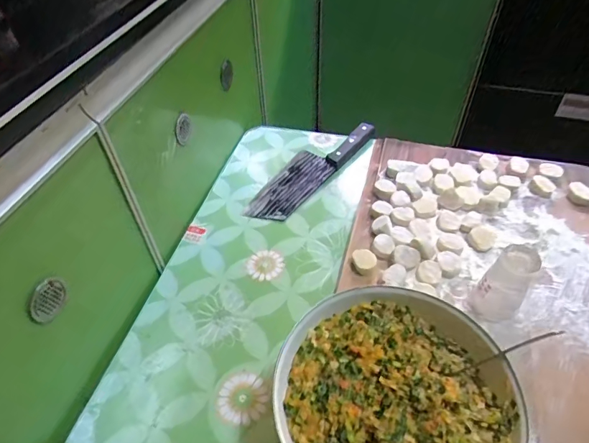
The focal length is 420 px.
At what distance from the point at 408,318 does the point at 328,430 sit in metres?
0.139

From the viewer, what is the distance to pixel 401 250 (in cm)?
52.2

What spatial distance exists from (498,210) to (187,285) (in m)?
0.440

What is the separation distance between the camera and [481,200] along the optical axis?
1.916ft

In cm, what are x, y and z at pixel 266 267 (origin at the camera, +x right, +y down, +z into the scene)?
(-3.8, 6.2, 56.2)

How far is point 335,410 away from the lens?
34.1 centimetres

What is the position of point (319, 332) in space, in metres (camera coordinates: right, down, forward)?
(0.025, 0.107, 0.400)

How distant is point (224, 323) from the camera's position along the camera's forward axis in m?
0.508

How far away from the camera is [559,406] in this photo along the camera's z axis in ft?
1.356

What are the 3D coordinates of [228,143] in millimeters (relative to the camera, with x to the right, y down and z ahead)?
(-140, -165, 879)

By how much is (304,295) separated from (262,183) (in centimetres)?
22.6

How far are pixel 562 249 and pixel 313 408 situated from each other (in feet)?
1.309

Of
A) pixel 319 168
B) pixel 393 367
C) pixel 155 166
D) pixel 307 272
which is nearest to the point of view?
pixel 393 367

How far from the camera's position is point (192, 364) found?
1.557 ft

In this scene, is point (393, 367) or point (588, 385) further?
point (588, 385)

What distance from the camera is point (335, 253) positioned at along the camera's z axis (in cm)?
57.5

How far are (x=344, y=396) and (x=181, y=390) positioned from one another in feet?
0.658

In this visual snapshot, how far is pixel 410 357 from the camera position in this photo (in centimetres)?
37.5

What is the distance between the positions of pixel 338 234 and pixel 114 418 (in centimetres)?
35.4

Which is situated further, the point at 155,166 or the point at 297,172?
the point at 155,166

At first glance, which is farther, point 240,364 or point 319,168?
point 319,168

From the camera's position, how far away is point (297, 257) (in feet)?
1.876

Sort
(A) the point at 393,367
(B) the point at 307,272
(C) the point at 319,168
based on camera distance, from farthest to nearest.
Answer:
(C) the point at 319,168
(B) the point at 307,272
(A) the point at 393,367
